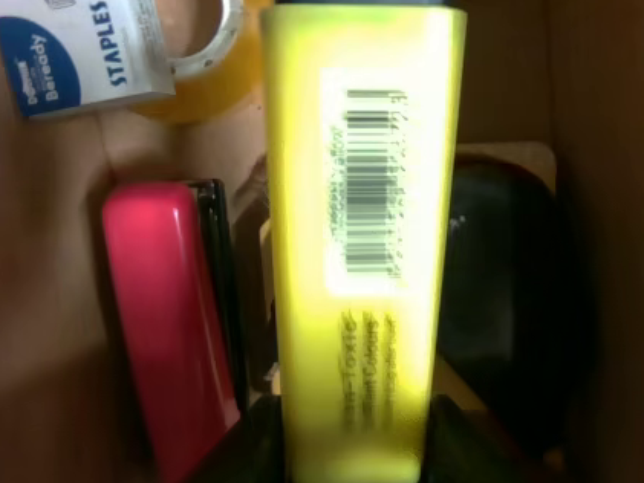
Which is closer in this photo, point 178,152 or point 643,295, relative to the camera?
point 643,295

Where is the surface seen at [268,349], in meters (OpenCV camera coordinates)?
(-0.016, 0.033, 0.152)

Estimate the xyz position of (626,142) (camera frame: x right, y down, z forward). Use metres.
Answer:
(0.063, -0.020, 0.099)

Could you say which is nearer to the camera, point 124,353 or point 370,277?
point 370,277

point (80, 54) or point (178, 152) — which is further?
point (178, 152)

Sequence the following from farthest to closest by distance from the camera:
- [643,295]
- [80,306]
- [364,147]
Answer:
[80,306] > [643,295] > [364,147]

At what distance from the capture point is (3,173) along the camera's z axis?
108 millimetres

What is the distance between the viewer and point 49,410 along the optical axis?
0.367 feet

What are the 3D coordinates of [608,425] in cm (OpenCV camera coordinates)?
(7.5, 4.8, 12.5)

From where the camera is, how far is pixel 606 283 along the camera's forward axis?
116 millimetres

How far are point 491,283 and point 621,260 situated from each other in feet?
0.098

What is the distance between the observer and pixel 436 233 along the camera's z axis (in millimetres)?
68

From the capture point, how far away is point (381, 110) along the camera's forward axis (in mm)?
61

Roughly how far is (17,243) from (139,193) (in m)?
0.027

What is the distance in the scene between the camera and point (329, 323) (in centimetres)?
7.1

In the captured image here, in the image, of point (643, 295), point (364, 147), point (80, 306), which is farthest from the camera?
point (80, 306)

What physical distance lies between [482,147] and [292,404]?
9.3cm

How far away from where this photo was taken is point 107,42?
10.9 centimetres

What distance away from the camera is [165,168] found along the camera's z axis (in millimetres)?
147

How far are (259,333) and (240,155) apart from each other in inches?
2.10

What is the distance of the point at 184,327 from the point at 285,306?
0.187 feet

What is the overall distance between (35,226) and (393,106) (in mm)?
92

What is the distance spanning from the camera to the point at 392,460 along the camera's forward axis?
0.080 metres
